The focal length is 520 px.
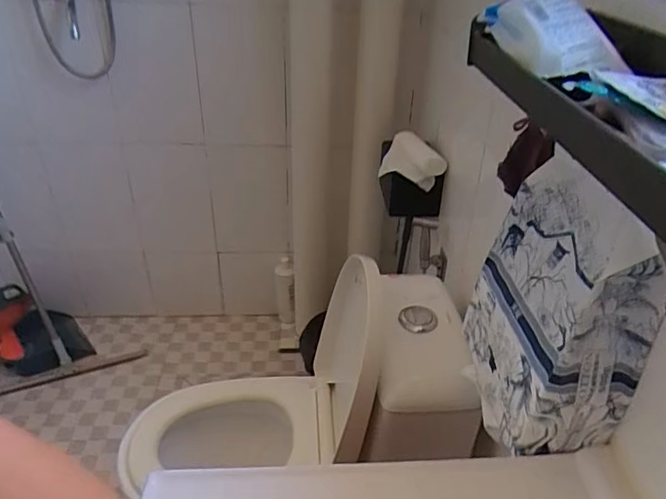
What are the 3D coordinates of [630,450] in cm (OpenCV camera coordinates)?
(28.3, 19.1, 48.5)

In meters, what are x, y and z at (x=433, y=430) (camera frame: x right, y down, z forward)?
(0.159, 0.287, 0.813)

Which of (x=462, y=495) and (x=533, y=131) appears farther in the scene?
(x=533, y=131)

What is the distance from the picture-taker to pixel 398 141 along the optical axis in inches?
47.99

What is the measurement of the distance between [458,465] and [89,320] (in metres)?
1.771

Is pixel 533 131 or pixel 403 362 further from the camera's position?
pixel 403 362

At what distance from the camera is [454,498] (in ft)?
1.638

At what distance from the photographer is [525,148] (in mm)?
657

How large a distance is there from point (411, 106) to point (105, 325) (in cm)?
138.8

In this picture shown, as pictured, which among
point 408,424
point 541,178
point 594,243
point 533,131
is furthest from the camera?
point 408,424

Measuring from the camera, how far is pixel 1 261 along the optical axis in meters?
1.669

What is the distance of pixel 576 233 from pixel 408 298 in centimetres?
48.1

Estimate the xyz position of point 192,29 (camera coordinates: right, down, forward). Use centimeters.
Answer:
(-35.6, -55.6, 131.2)

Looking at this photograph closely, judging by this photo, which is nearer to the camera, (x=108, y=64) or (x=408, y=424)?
(x=408, y=424)

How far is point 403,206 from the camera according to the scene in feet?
4.068

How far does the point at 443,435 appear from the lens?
81.6cm

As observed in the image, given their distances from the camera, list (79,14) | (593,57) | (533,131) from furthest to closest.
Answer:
(79,14)
(533,131)
(593,57)

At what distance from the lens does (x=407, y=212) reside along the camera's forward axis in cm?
124.8

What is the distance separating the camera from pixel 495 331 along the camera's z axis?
0.607m

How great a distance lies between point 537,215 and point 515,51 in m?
0.182

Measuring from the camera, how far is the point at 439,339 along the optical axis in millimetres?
887

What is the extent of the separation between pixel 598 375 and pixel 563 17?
33.3 centimetres

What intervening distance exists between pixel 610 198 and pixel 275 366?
1.453 meters
